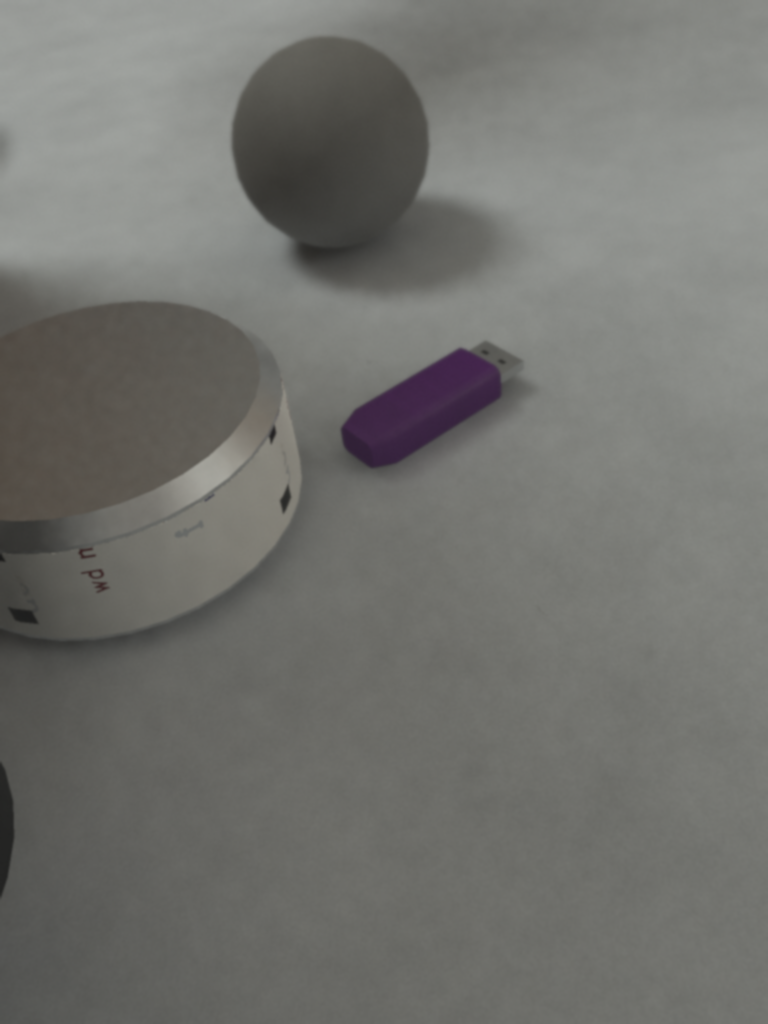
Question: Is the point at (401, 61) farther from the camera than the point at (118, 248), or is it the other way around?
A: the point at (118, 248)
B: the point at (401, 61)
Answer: B: the point at (401, 61)

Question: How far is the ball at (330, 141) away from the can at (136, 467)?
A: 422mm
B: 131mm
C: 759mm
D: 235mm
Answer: B: 131mm

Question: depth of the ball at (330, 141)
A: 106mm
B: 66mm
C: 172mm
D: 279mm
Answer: D: 279mm

